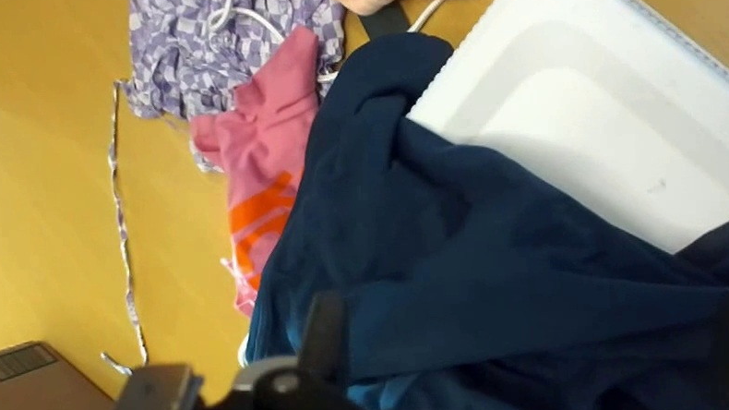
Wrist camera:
I want to know how far the garment seen at <452, 245> is from the camera.
[A] 15 inches
[B] 32 inches
A
Which one's nearer, the point at <437, 94> or the point at <266, 178>?
[A] the point at <266, 178>
[B] the point at <437, 94>
B
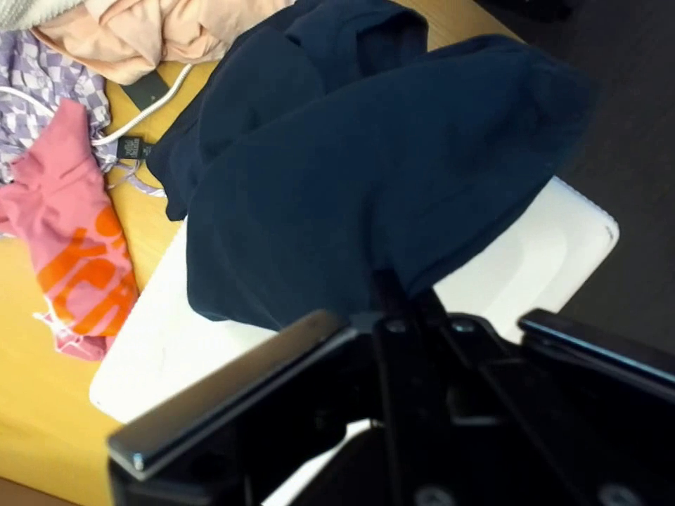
I want to know how far the point at <653, 60> is from the camera.
[A] 78 inches
[B] 130 inches
[C] 47 inches
C
Which one's nearer, the point at <53, 423> or the point at <121, 343>?
[A] the point at <121, 343>
[B] the point at <53, 423>
A
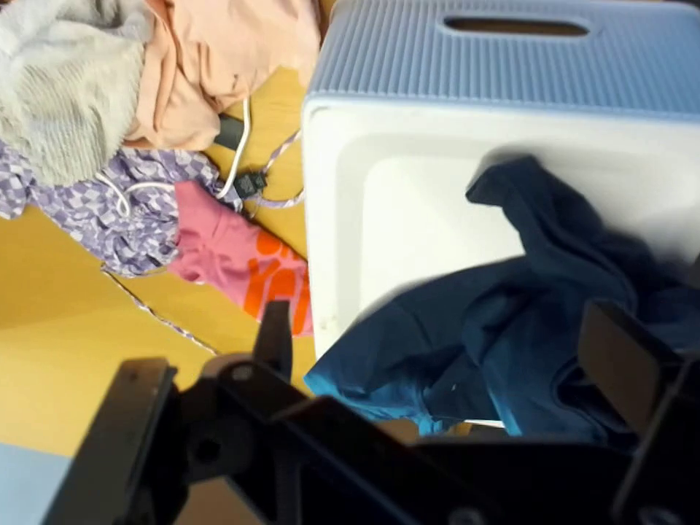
I want to know how far the crumpled dark-blue cloth garment seen at <520, 313> is from the camera.
[A] 10 inches
[B] 16 inches
B
Which one's nearer, the point at <515, 112> or the white ribbed plastic basket seen at <432, 211>?
[A] the white ribbed plastic basket seen at <432, 211>
[B] the point at <515, 112>
B
